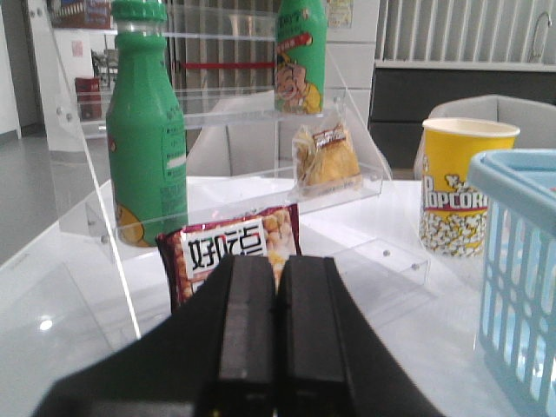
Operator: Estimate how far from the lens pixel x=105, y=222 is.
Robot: 34.5 centimeters.
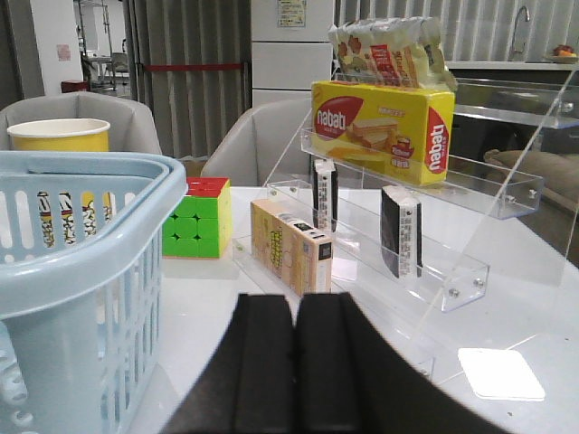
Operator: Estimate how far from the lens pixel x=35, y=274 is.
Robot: 19.2 centimeters.
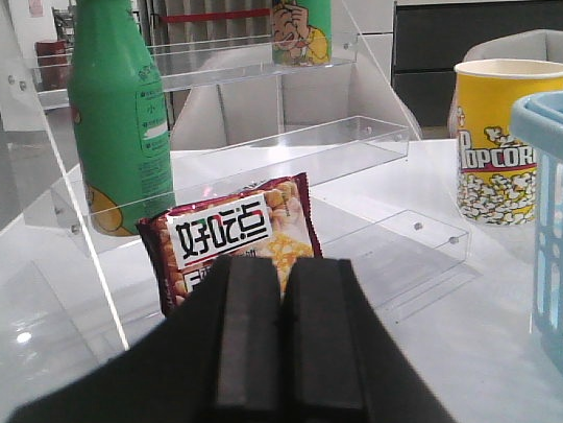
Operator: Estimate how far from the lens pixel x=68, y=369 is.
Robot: 40.4 centimeters.
